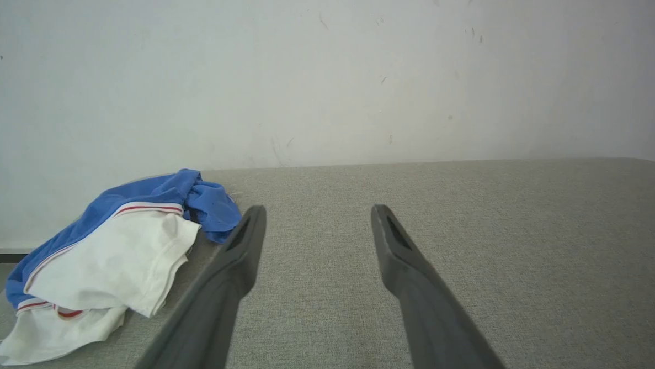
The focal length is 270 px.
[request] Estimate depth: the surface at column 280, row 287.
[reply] The depth is 26.1 centimeters.
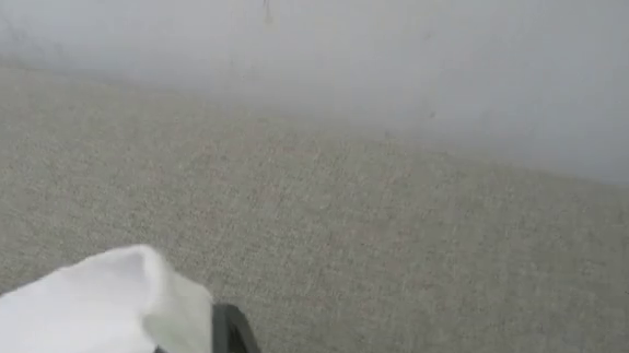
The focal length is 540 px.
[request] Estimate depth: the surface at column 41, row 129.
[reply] The depth is 33.4 centimeters.
